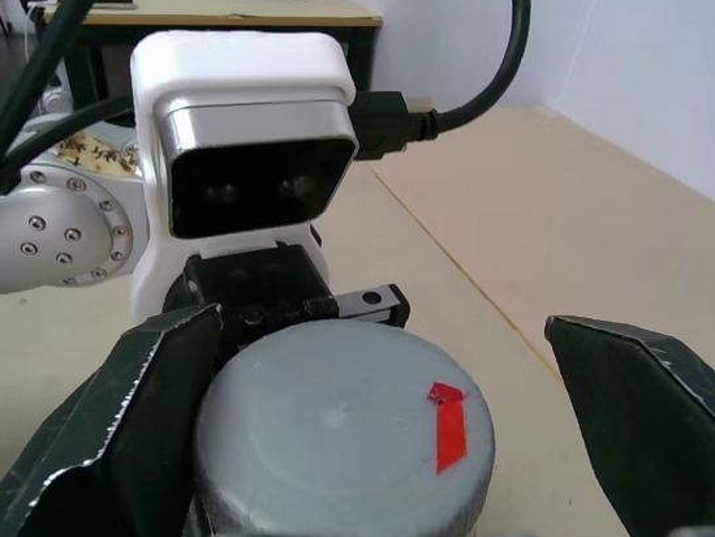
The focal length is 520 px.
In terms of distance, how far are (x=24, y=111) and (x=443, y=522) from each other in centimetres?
12.3

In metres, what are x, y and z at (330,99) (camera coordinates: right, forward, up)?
(-0.006, 0.114, 0.037)

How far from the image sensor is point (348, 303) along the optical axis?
0.488ft

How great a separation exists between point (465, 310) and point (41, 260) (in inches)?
12.61

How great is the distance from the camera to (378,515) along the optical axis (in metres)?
0.069

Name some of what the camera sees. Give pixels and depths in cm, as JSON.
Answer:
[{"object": "lid", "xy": [336, 437], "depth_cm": 7.9}]

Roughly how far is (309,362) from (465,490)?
0.034m

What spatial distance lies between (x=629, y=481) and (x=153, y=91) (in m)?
0.108

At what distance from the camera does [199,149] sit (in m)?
0.101

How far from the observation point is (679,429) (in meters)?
0.066

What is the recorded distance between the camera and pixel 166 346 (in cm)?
7.1

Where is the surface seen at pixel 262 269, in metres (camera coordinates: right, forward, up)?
(-0.027, 0.148, 0.000)

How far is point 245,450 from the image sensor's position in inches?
3.07

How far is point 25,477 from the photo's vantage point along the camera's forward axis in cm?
5.5

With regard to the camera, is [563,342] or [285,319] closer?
[563,342]

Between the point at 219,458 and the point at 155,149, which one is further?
the point at 155,149

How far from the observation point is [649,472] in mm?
71
